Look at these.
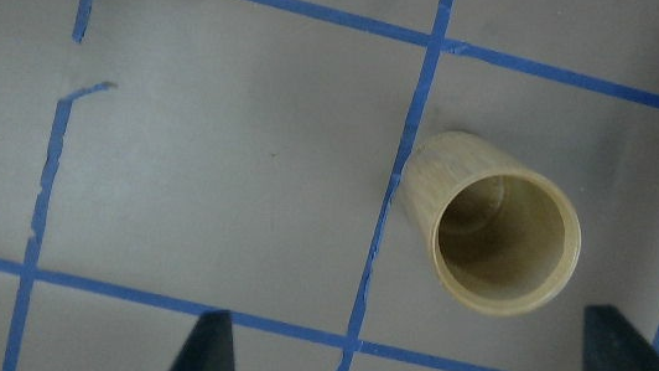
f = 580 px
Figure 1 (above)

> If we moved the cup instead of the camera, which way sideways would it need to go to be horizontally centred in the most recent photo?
Left
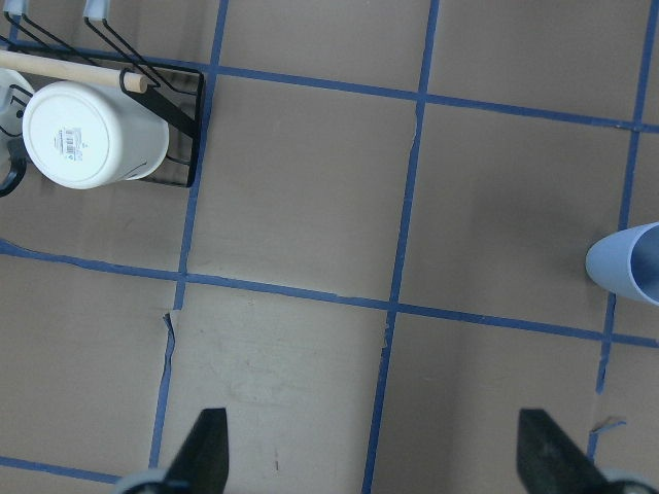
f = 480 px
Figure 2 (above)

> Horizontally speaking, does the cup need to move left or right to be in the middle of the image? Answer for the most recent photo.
Right
